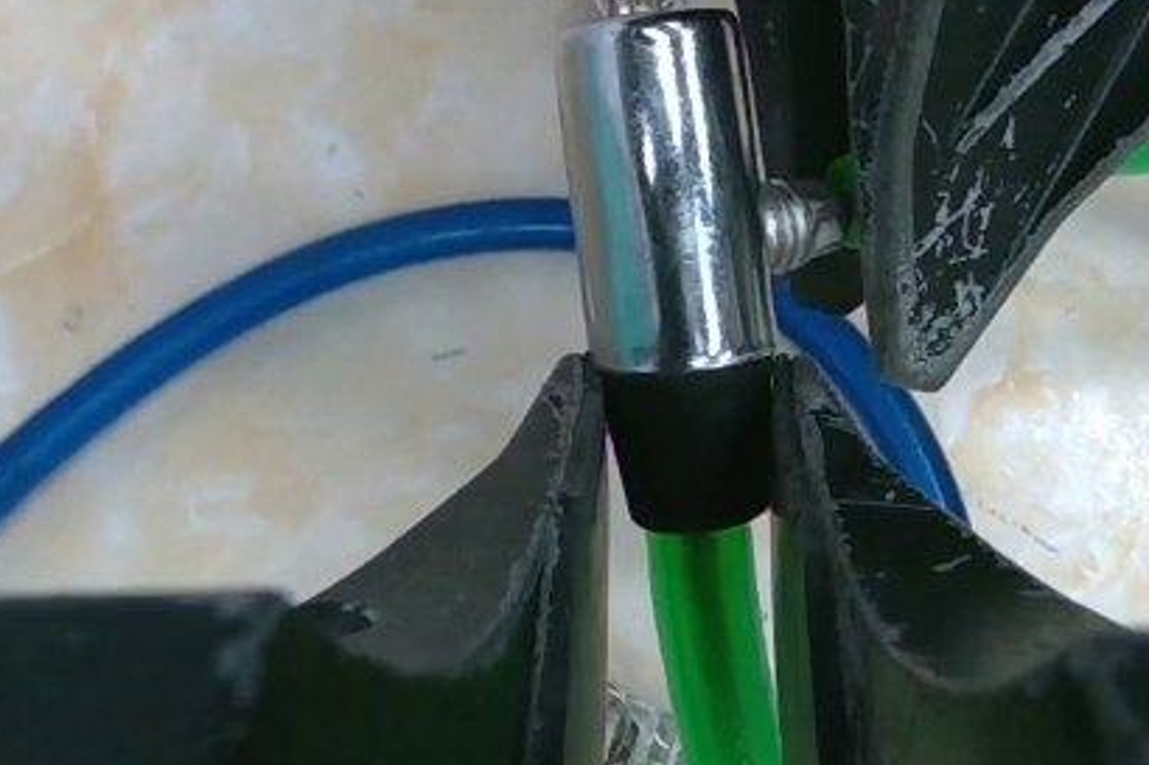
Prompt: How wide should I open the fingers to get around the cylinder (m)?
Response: 0.021

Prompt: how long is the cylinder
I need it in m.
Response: 0.039

